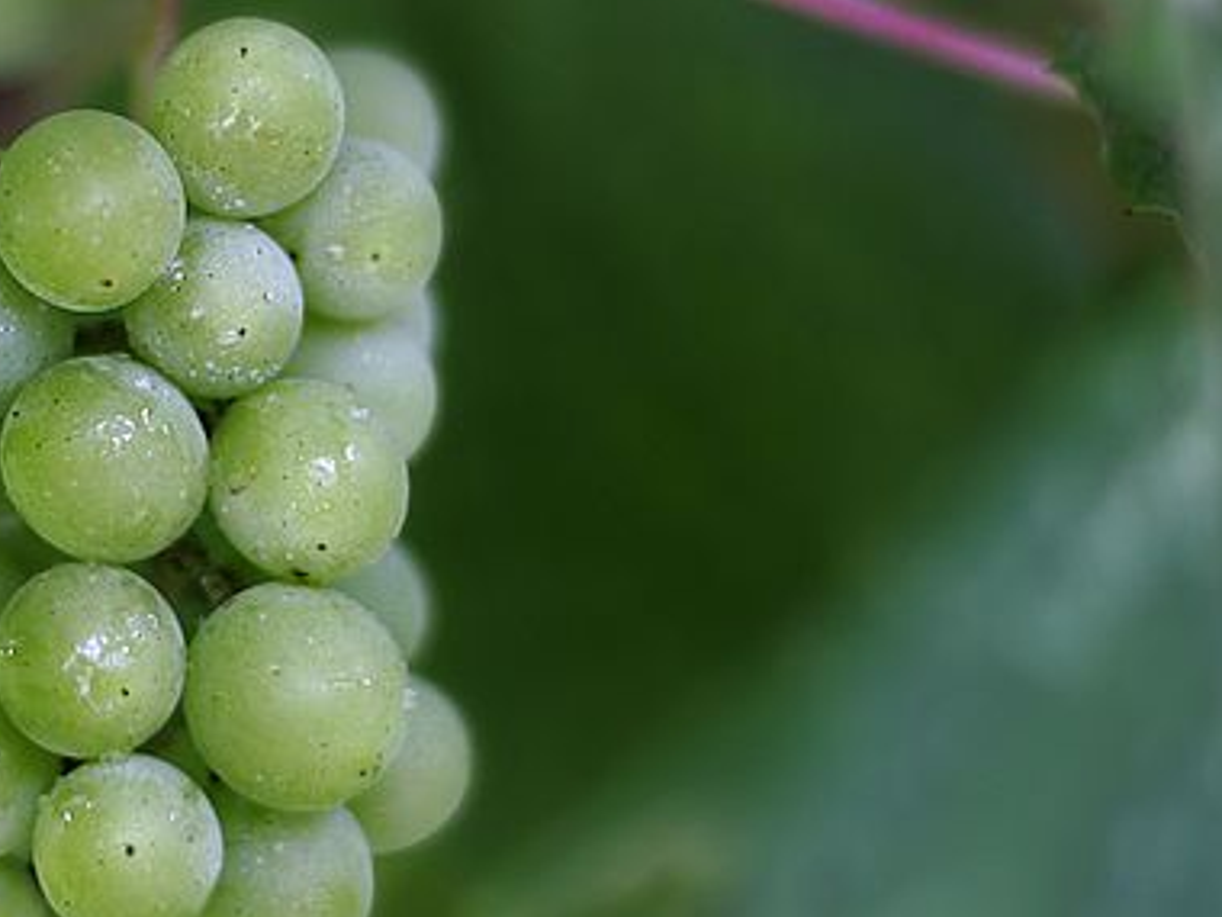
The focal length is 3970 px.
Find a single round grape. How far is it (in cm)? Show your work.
Position in the image: (104, 458)
Edges: (20, 390), (188, 526)
Size in the image = √((188 − 20)² + (526 − 390)²) = 216 px
Actual size ≈ 1.6 cm
Depth = focal length × actual size / size in the image = 3970 × 1.6 / 216 = 29.4 cm
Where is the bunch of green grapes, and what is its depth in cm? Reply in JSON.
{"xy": [143, 513], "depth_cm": 29.0}
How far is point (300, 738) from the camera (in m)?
0.289
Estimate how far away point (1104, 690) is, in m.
0.486
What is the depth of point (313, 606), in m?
0.292
